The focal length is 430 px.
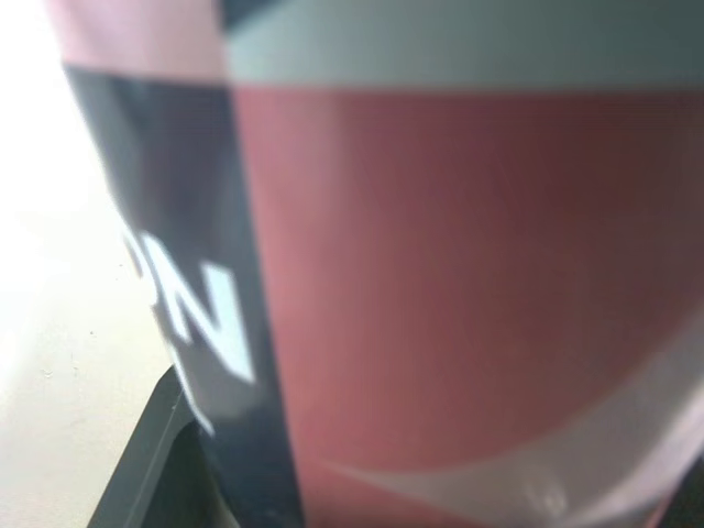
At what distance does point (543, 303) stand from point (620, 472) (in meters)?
0.033

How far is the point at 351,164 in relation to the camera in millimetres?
44

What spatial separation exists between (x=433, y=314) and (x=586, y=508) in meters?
0.042

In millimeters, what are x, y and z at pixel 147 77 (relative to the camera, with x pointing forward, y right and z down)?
(49, -23, -21)

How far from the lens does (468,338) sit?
48mm

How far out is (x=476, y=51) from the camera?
0.139ft

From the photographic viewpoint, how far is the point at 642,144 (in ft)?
0.150

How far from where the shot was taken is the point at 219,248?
52 millimetres

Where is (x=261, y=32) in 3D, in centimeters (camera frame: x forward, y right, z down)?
(4.4, -0.9, -2.3)

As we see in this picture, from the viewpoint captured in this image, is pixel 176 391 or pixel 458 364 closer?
pixel 458 364

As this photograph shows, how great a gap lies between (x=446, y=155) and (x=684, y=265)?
32 millimetres

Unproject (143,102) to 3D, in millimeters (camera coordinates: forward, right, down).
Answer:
(50, -24, -19)

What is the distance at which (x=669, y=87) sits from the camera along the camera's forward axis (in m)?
0.044

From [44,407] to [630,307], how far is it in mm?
148

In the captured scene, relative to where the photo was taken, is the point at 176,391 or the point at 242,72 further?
the point at 176,391

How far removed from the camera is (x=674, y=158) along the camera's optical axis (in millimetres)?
46

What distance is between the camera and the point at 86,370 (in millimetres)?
127

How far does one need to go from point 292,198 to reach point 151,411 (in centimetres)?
4.6

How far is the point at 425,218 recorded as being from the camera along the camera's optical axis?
0.045 meters

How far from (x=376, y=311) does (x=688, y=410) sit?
49 mm
